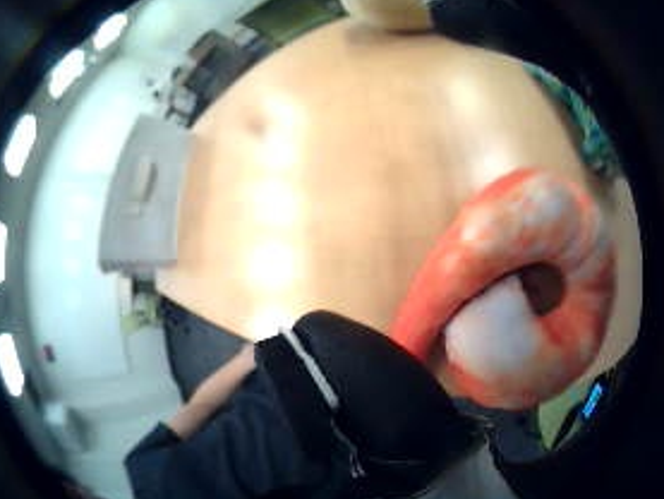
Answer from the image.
Prompt: Between the spot at (149, 353) and the spot at (226, 325), which is further from where the shot was taken?
Response: the spot at (149, 353)

Prompt: Let me know whether the spot at (329, 87) is farther from the camera than 9 centimeters. Return a boolean.
Response: true

Prompt: Let me check the distance from the spot at (296, 245) to the spot at (329, 87). In centimeters, please. Round it.
Response: 18 centimeters

Prompt: Kindly provide the distance between the spot at (276, 233) and the spot at (142, 188). In centimeters, please. Round it.
Response: 30 centimeters

Prompt: please estimate depth for the spot at (296, 245)
In centimeters, please. Round it.
Response: 17 centimeters

Prompt: distance from camera to the spot at (164, 337)? In centimeters, please. Round it.
Response: 179 centimeters

Prompt: Estimate the distance between the camera and the spot at (142, 188). In centimeters, please. Round it.
Response: 21 centimeters

Prompt: depth from camera for the spot at (276, 233)
In centimeters, please. Round it.
Response: 17 centimeters

